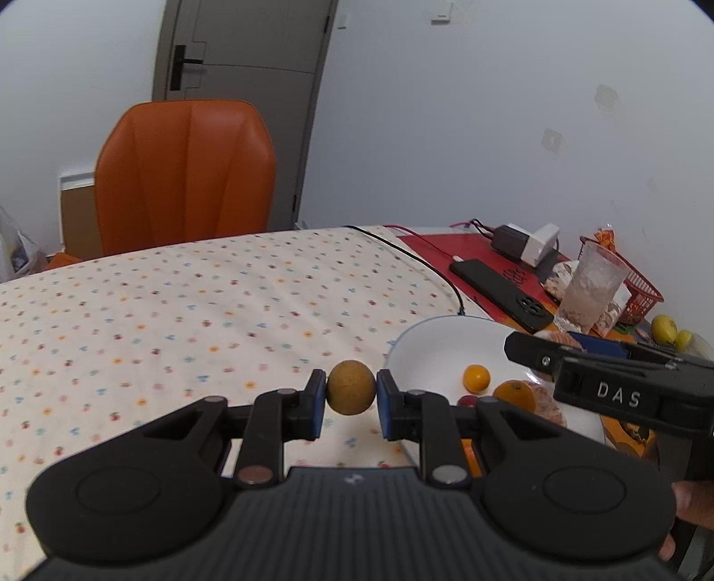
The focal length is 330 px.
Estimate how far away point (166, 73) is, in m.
1.116
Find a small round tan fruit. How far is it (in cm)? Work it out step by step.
Location: (350, 388)
Edges: (351, 360), (351, 415)
Apparent span = 415 − 360 = 55 px
True span ≈ 2.5 cm
Distance = focal length × true span / apparent span = 330 × 2.5 / 55 = 15.0 cm
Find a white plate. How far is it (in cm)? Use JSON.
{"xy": [427, 346], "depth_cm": 28.1}
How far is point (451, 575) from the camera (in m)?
0.034
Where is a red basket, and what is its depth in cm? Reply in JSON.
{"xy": [633, 286], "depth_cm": 42.9}
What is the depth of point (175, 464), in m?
0.057
